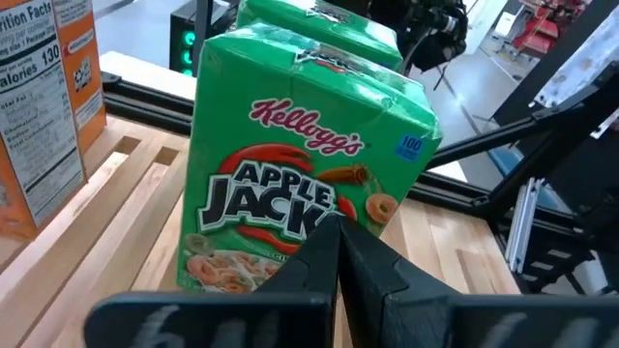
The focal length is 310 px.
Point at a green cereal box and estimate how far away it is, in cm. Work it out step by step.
Pixel: (316, 133)
Endpoints: (190, 152), (415, 178)
Span in the image = √((415 - 190)² + (178 - 152)²) = 226 px
Real span ≈ 7.6 cm
Distance = focal length × real span / span in the image = 310 × 7.6 / 226 = 10.4 cm
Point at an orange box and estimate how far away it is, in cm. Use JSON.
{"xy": [52, 112], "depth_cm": 13.4}
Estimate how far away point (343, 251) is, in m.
0.09
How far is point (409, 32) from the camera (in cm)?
145.9
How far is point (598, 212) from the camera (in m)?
0.58
